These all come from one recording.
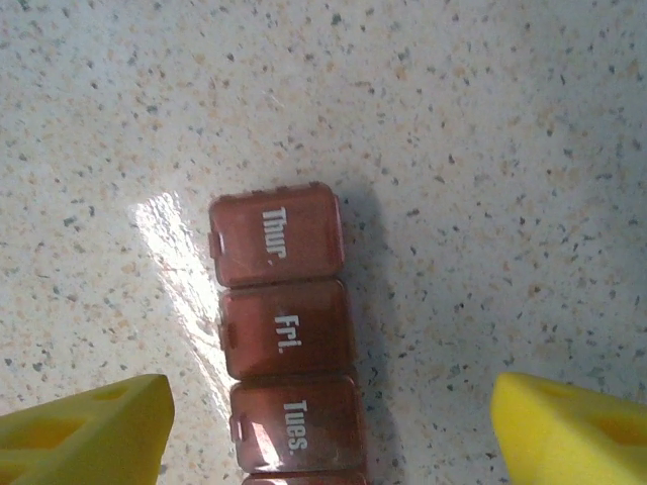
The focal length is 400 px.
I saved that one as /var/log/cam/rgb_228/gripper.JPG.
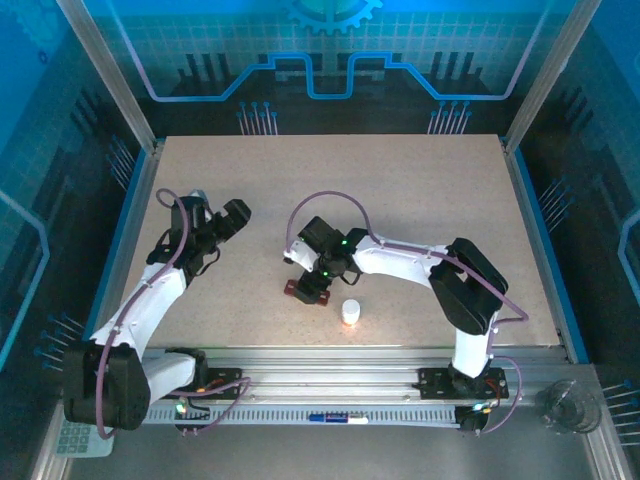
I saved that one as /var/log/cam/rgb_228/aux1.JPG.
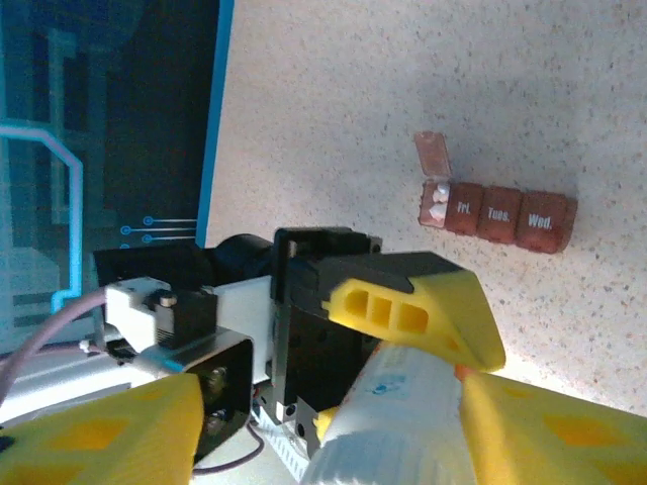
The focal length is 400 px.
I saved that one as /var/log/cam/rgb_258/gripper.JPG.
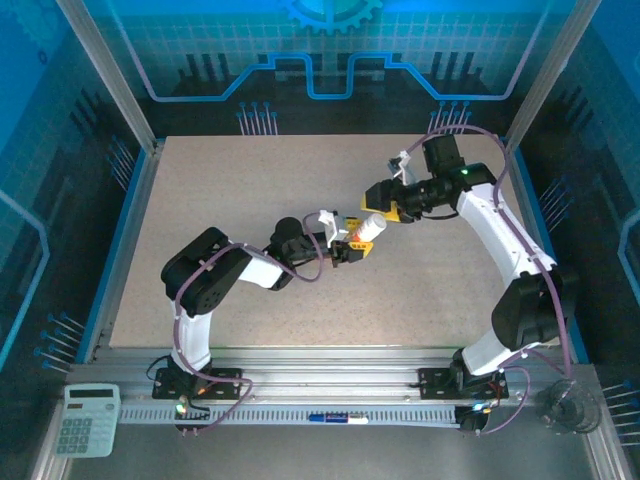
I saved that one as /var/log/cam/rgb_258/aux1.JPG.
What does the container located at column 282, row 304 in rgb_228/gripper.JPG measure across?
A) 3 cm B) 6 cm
A) 3 cm
